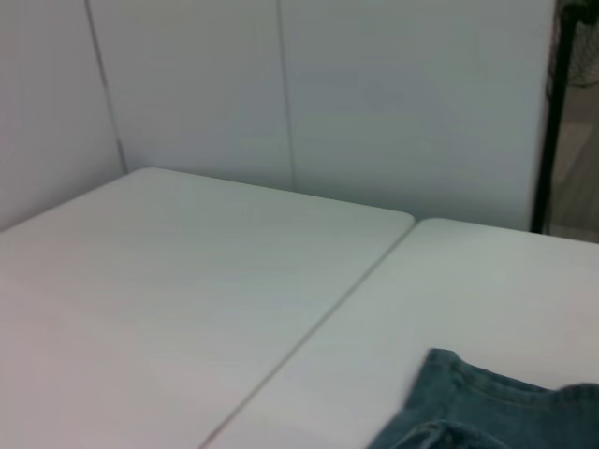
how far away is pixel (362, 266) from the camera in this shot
Around 0.743 metres.
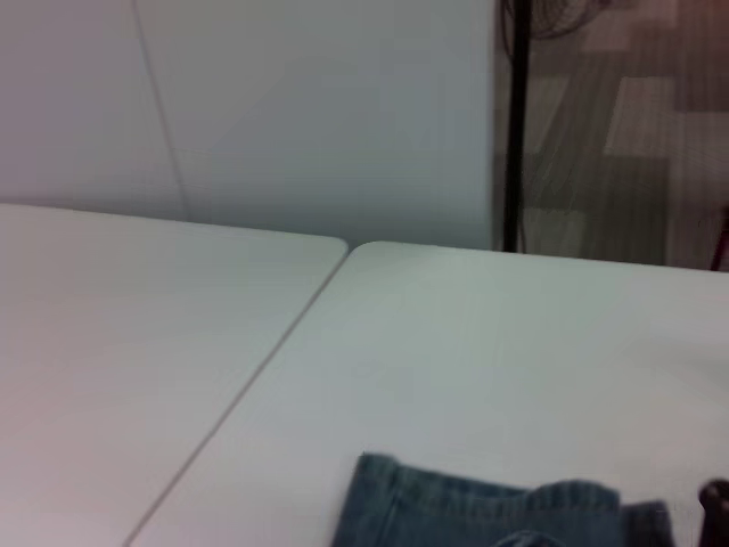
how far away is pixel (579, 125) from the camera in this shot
Around 2.386 metres.
